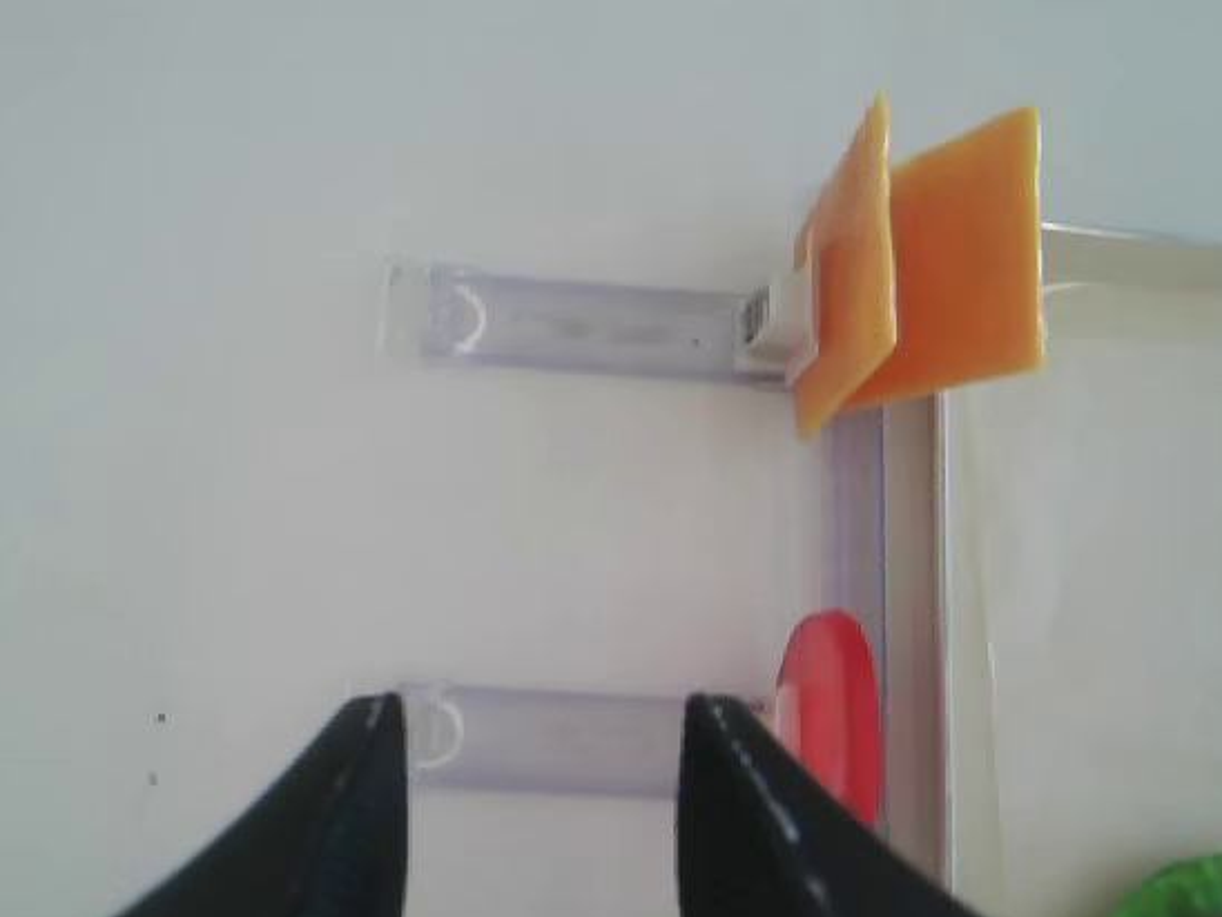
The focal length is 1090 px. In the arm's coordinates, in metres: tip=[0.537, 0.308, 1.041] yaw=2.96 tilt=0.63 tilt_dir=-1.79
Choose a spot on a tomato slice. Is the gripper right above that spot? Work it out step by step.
Tomato slice: at (832, 710)
Going straight down, the gripper lands at: (511, 762)
Offset right in the image ≈ 0.091 m
Offset up in the image ≈ 0.014 m
Image right, in the arm's axes = (cos(yaw), sin(yaw)) = (cos(2.96), sin(2.96)) = (-0.984, 0.181)
Image up, in the arm's axes = (-sin(yaw), cos(yaw)) = (-0.181, -0.984)
Move = offset right × image right + offset up × image up = 0.091 × (-0.984, 0.181) + 0.014 × (-0.181, -0.984) = (-0.092, 0.003) m
New position = tip + move = (0.537, 0.308) + (-0.092, 0.003) = (0.445, 0.311) m
Distance to move = √((-0.092)² + 0.003²) = 0.092 m
Lined up (within 0.02 m)? 0.092 ≥ 0.02, so no
